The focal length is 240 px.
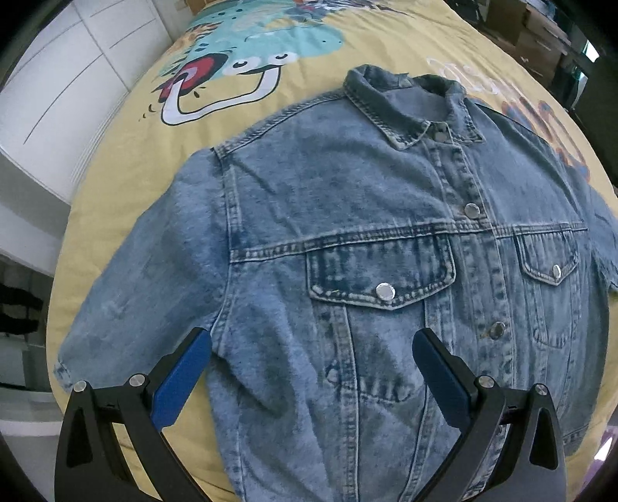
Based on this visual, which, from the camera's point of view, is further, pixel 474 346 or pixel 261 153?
pixel 261 153

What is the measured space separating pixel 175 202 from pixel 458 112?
363 millimetres

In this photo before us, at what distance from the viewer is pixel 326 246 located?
207 millimetres

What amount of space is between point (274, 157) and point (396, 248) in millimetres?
161

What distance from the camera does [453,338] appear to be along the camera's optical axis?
0.565ft

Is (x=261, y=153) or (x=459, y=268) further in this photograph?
(x=261, y=153)

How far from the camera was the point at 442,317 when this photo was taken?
17.9 cm

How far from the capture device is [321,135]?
0.793ft

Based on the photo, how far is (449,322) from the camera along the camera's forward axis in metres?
0.177

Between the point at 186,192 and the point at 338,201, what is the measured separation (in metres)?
0.166

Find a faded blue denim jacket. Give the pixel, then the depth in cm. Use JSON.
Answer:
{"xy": [386, 247], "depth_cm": 20.0}

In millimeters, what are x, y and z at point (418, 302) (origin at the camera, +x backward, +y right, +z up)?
(-186, 92, -37)

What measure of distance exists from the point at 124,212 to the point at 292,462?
382mm

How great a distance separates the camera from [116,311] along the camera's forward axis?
0.729 feet

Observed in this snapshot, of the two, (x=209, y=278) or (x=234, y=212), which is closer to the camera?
(x=209, y=278)

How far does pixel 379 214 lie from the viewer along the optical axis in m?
0.209

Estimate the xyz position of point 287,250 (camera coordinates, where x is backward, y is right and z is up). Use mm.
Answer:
(-211, -20, 8)

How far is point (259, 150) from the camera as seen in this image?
0.818ft
